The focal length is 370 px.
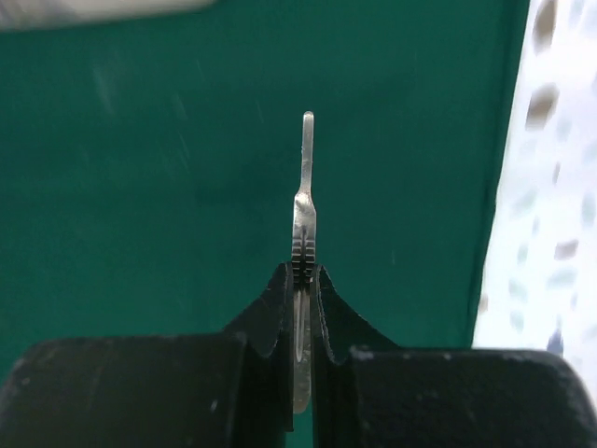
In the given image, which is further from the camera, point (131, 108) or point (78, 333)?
point (78, 333)

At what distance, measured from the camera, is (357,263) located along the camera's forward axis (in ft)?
0.81

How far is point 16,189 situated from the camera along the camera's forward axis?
23.2 centimetres

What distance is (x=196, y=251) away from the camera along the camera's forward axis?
0.24m

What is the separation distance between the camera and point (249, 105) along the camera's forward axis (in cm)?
21.4

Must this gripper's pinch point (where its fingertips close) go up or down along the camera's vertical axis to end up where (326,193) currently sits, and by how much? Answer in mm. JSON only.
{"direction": "up", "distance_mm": 41}

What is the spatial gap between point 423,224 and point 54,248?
9.71 inches

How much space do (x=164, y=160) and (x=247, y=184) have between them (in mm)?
53

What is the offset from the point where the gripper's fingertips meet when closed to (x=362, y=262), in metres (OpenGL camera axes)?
(0.039, -0.004, -0.096)

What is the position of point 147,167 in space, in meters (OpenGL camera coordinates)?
(-0.098, 0.039, -0.227)

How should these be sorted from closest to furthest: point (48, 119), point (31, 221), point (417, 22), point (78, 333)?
point (417, 22)
point (48, 119)
point (31, 221)
point (78, 333)

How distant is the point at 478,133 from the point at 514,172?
0.116 ft

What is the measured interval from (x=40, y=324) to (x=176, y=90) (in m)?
0.20

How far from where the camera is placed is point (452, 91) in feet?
0.69

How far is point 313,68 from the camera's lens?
0.21 m

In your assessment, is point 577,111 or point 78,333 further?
point 78,333

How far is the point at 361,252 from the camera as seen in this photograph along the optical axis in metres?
0.24

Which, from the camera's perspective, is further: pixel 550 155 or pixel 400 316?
pixel 400 316

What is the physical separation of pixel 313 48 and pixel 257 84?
0.04m

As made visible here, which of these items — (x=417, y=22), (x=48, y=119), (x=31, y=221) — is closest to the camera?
(x=417, y=22)

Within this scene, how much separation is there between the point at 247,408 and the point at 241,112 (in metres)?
0.20

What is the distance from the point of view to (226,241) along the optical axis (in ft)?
0.79

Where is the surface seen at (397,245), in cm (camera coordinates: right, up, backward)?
(6.0, -1.1, -24.1)

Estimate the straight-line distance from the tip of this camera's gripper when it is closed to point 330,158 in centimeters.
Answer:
9.7

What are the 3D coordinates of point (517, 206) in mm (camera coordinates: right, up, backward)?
(135, 15, -232)

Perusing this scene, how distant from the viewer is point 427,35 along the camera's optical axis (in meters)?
0.20

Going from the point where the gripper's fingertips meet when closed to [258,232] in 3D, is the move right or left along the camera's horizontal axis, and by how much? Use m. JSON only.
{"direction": "left", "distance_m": 0.029}
